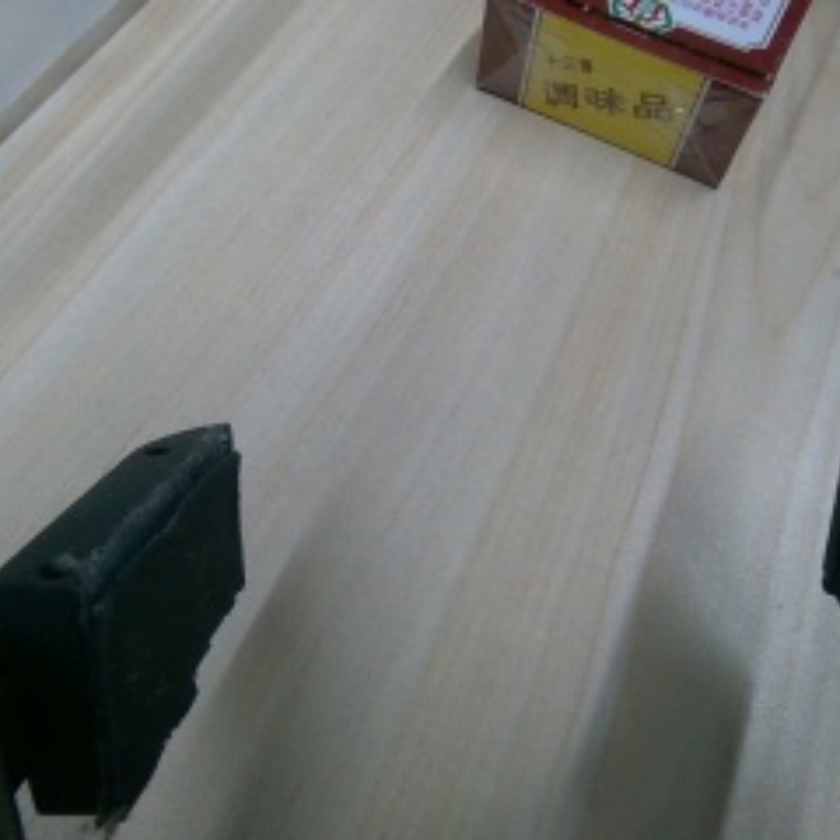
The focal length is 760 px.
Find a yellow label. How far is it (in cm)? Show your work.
Position in the image: (607, 89)
Opposite edges: (534, 59), (686, 121)
Span in the image = sqrt((686 - 534)^2 + (121 - 59)^2) = 164 px
Physical span: about 3.5 cm
Depth = focal length * physical span / span in the image = 760 * 3.5 / 164 = 16.2 cm
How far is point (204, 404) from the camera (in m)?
0.129
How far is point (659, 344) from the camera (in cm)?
14.4
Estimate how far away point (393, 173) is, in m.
0.158
